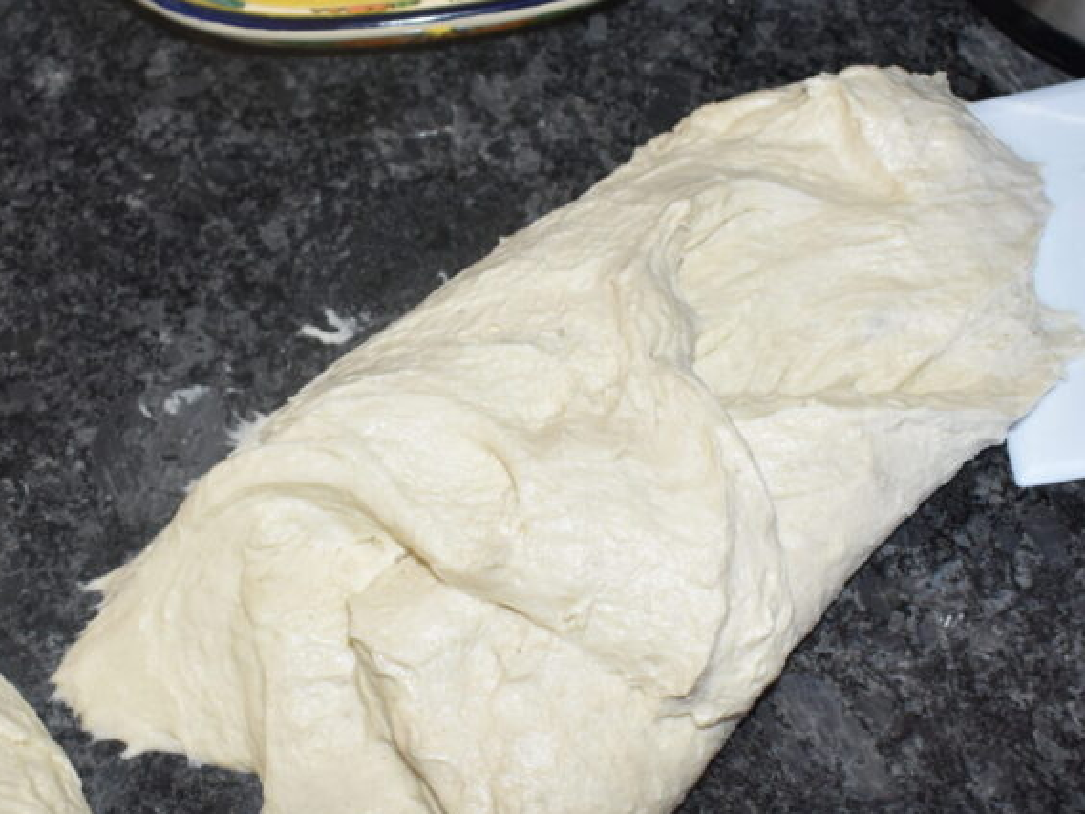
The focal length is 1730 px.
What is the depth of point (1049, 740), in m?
0.465
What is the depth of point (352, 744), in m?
0.452
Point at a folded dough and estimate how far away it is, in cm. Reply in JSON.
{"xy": [581, 499], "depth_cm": 44.3}
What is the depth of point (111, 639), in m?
0.477
